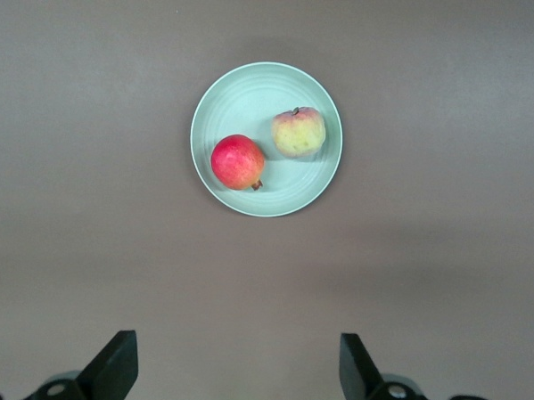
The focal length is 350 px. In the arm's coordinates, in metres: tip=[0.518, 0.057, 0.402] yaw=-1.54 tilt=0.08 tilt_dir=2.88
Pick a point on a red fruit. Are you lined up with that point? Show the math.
Red fruit: pixel (237, 159)
Going straight down, the gripper lands at: (260, 204)
Error right in the picture ≈ -0.030 m
Error up in the picture ≈ 0.073 m
Picture right, in the arm's axes = (cos(yaw), sin(yaw)) = (cos(-1.54), sin(-1.54)) = (0.031, -1.000)
Picture up, in the arm's axes = (-sin(yaw), cos(yaw)) = (1.000, 0.031)
Move = error right · picture right + error up · picture up = -0.030 · (0.031, -1.000) + 0.073 · (1.000, 0.031) = (0.072, 0.032) m
New position = tip + move = (0.518, 0.057) + (0.072, 0.032) = (0.590, 0.089) m
Length of the move = √(0.072² + 0.032²) = 0.079 m
Lined up (within 0.02 m)? 0.079 ≥ 0.02, so no
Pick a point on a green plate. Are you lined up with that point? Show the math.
Green plate: pixel (241, 102)
Going straight down, the gripper lands at: (260, 204)
Error right in the picture ≈ -0.028 m
Error up in the picture ≈ 0.156 m
Picture right, in the arm's axes = (cos(yaw), sin(yaw)) = (cos(-1.54), sin(-1.54)) = (0.031, -1.000)
Picture up, in the arm's axes = (-sin(yaw), cos(yaw)) = (1.000, 0.031)
Move = error right · picture right + error up · picture up = -0.028 · (0.031, -1.000) + 0.156 · (1.000, 0.031) = (0.155, 0.033) m
New position = tip + move = (0.518, 0.057) + (0.155, 0.033) = (0.673, 0.090) m
Length of the move = √(0.155² + 0.033²) = 0.158 m
Lined up (within 0.02 m)? 0.158 ≥ 0.02, so no
